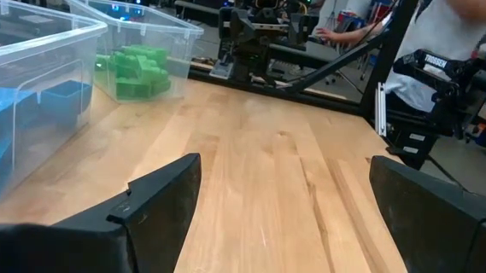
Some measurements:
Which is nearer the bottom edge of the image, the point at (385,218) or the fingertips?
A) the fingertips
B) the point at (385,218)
B)
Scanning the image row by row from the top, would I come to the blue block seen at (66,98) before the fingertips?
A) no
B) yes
B)
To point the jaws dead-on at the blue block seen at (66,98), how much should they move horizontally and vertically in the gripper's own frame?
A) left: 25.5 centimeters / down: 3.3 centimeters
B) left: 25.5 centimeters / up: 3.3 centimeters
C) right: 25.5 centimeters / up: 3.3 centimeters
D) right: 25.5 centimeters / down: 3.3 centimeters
A)
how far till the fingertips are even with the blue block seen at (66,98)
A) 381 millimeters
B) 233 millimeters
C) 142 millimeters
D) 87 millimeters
B)
